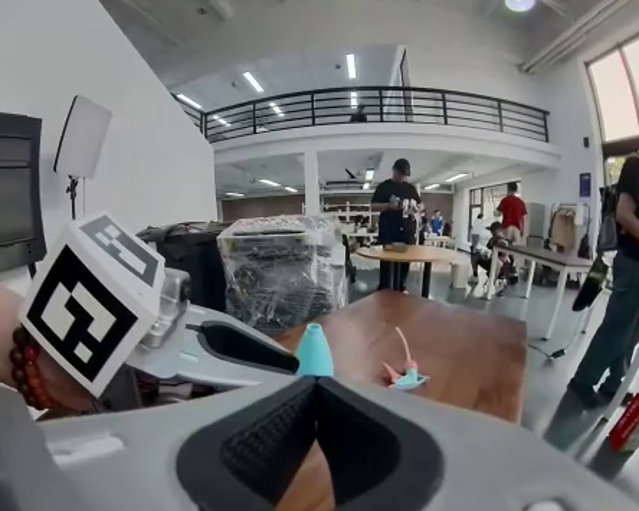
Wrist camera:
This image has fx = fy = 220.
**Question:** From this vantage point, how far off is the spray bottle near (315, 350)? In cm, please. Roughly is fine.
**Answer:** 35 centimeters

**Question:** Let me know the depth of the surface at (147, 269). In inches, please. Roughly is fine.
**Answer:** 5 inches

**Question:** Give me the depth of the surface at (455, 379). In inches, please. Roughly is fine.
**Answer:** 15 inches

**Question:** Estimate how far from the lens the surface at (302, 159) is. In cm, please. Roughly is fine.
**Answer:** 394 centimeters

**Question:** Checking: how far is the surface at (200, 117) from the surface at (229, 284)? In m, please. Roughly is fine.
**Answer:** 4.62 meters

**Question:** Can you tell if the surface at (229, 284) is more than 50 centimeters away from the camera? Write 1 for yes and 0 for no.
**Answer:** 1

